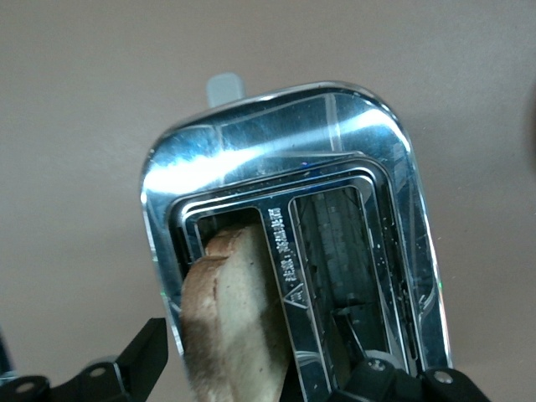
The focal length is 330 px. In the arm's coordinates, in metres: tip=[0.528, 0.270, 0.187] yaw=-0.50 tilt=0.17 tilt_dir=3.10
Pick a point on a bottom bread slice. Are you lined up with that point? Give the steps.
Bottom bread slice: at (235, 335)
Going straight down, the gripper lands at: (250, 327)
Gap right in the picture ≈ -0.005 m
Gap up in the picture ≈ 0.002 m
Picture right, in the arm's axes = (cos(yaw), sin(yaw)) = (cos(-0.50), sin(-0.50)) = (0.878, -0.479)
Picture up, in the arm's axes = (-sin(yaw), cos(yaw)) = (0.479, 0.878)
Move = gap right × picture right + gap up × picture up = -0.005 × (0.878, -0.479) + 0.002 × (0.479, 0.878) = (-0.003, 0.004) m
New position = tip + move = (0.528, 0.270) + (-0.003, 0.004) = (0.525, 0.274) m
Length of the move = √((-0.003)² + 0.004²) = 0.005 m
Lined up (within 0.02 m)? 0.005 < 0.02, so yes
